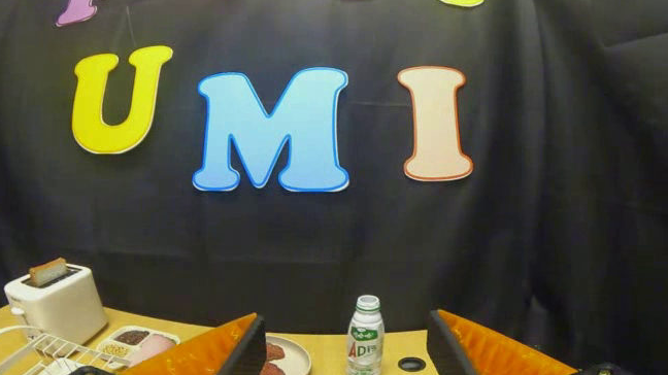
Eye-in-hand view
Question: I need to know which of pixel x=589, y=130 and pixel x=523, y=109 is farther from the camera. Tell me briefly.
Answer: Pixel x=523, y=109 is the farther one.

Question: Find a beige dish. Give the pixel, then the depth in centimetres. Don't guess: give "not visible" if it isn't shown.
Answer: x=282, y=365, 55.6cm

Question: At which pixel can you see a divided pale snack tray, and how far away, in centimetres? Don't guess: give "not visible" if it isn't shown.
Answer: x=139, y=341, 55.5cm

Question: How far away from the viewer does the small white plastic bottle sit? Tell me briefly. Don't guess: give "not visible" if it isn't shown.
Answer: Approximately 48.5cm.

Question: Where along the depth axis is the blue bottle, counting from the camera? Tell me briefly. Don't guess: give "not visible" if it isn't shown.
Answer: not visible

